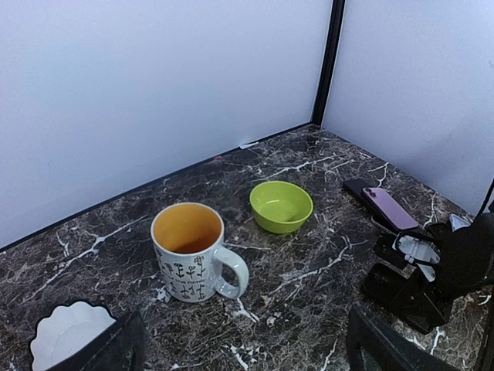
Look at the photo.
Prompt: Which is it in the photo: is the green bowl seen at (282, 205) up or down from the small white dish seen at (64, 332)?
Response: Up.

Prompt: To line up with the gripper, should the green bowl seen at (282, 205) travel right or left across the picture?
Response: Left.

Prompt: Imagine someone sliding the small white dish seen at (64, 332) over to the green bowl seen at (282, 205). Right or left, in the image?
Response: Right.

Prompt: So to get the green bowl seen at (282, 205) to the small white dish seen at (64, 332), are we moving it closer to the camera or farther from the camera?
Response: Closer.

